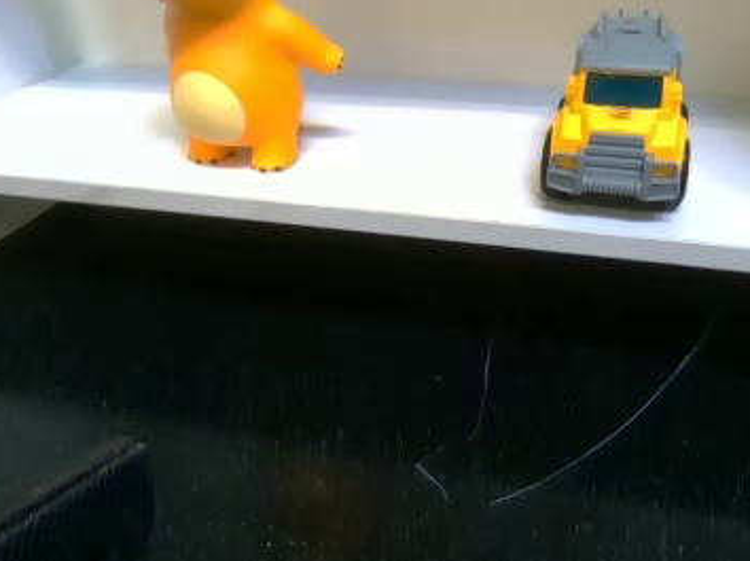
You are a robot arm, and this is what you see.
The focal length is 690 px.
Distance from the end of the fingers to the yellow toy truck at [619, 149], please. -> about 216 mm
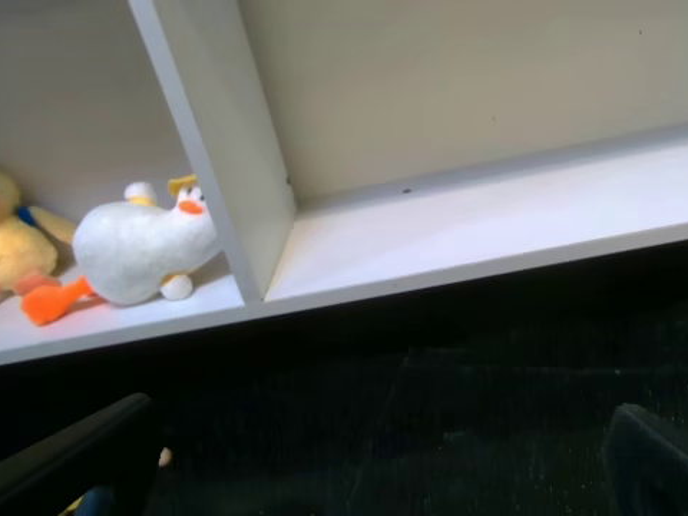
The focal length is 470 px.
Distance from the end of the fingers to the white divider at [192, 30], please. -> about 281 mm
